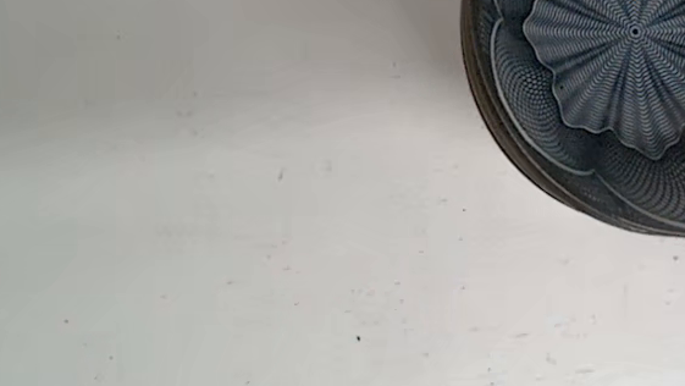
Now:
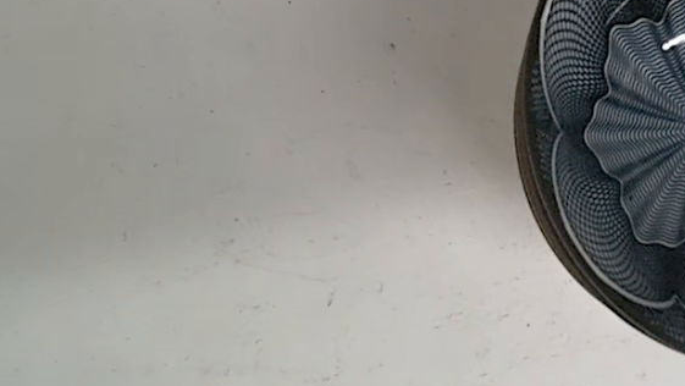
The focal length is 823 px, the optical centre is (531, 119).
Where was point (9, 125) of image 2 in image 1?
out of view
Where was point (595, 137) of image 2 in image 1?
[533, 30]
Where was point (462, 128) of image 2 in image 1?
[410, 26]
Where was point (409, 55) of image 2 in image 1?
out of view
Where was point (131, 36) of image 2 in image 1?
out of view
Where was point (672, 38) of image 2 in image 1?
out of view
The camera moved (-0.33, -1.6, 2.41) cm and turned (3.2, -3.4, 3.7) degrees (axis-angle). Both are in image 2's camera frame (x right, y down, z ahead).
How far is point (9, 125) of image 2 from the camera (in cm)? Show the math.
Match in image 1: out of view, so can't triangulate
Depth ≈ 27.2 cm
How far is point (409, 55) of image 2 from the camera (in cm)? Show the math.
Match in image 1: out of view, so can't triangulate
Depth ≈ 28.6 cm
